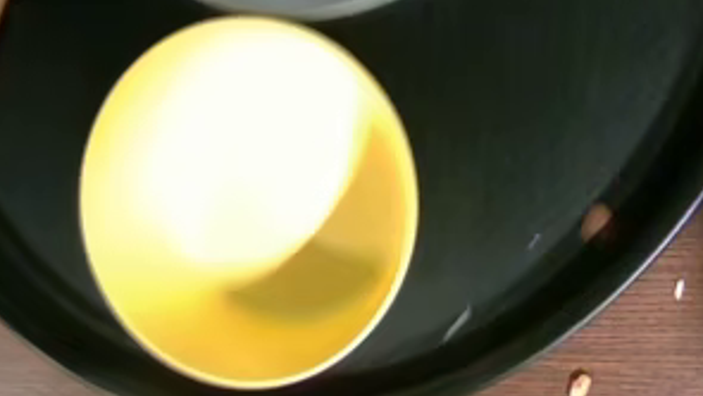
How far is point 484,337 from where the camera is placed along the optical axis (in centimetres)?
27.4

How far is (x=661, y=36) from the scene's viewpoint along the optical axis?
0.838 feet

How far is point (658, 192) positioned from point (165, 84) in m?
0.162

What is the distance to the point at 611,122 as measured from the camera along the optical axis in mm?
262

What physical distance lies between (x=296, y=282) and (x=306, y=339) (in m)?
0.021

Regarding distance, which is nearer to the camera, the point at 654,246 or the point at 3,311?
the point at 654,246

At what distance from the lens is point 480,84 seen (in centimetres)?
27.3

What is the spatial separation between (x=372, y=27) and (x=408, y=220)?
7.3 cm

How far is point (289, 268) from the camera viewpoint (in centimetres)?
27.9

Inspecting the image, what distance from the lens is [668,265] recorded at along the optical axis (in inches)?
10.34

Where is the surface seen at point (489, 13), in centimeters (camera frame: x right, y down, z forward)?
(4.5, -6.2, 27.0)

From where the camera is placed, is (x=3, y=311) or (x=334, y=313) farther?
(x=3, y=311)

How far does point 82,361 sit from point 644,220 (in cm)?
22.5

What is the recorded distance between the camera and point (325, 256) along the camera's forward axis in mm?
275

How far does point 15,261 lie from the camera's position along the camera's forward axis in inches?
13.37

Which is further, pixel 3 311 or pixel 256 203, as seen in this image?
pixel 3 311

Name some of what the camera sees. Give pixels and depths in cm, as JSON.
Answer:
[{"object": "yellow bowl", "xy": [244, 201], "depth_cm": 28.2}]

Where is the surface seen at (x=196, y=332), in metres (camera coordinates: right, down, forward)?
(-0.056, 0.048, 0.272)
